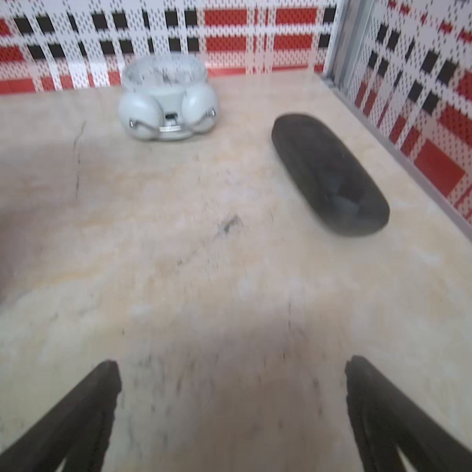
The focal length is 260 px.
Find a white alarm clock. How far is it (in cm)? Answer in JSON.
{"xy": [169, 100], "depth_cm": 30.0}
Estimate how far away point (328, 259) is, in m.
0.223
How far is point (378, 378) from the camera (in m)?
0.081
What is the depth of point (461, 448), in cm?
5.9
